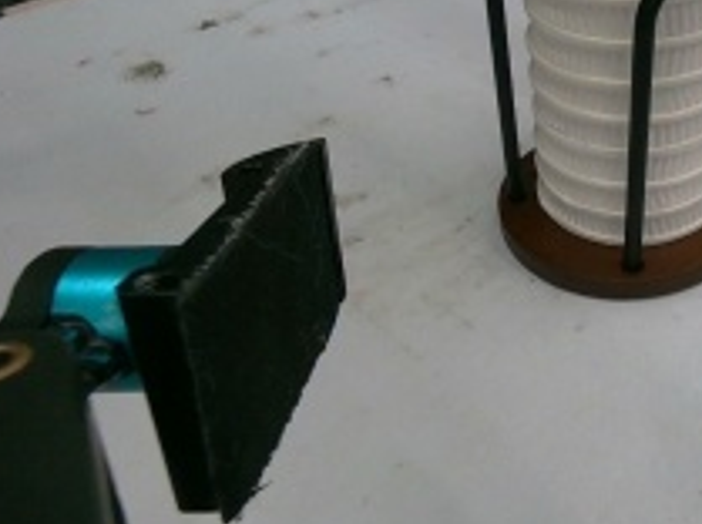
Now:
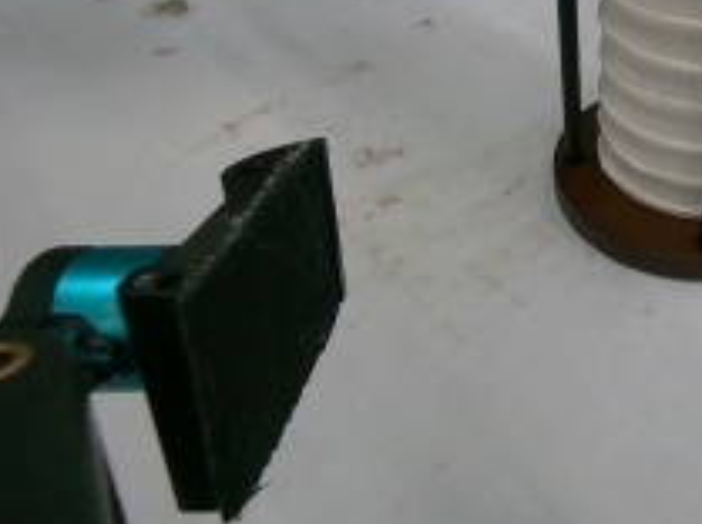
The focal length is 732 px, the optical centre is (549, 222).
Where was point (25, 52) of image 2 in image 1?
[12, 115]
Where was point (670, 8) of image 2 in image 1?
[583, 68]
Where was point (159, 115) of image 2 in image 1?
[141, 171]
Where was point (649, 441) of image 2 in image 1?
[580, 437]
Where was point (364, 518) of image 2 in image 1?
[333, 513]
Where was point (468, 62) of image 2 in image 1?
[424, 113]
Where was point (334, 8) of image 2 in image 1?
[301, 67]
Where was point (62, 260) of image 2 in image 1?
on the gripper
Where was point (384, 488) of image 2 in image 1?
[351, 487]
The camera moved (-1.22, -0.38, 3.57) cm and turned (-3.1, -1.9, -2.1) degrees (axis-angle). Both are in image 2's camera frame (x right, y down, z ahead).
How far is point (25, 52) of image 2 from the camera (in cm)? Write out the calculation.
Same point in image 1: (12, 115)
Lens distortion: small
With the camera's turn undone = (12, 115) rotated by (3.1, 1.9, 2.1) degrees = (48, 58)
Shift in x = 48 - 25 = 23 px
Pixels from centre = 48 - 549 = -501 px
Depth = (focal length × move right - pixels from centre × move ahead) / shift = (732 × (-1.22) - (-501) × 3.57) / 23 = (-893.04 - (-1788.57)) / 23 = 895.53 / 23 = 38.9 cm
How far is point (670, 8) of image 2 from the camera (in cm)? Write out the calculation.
Same point in image 1: (583, 68)
Lens distortion: small
With the camera's turn undone = (583, 68) rotated by (3.1, 1.9, 2.1) degrees = (614, 28)
Shift in x = 614 - 670 = -56 px
Pixels from centre = 614 - 549 = 65 px
Depth = (focal length × move right - pixels from centre × move ahead) / shift = (732 × (-1.22) - 65 × 3.57) / (-56) = (-893.04 - 232.05) / (-56) = -1125.09 / (-56) = 20.1 cm
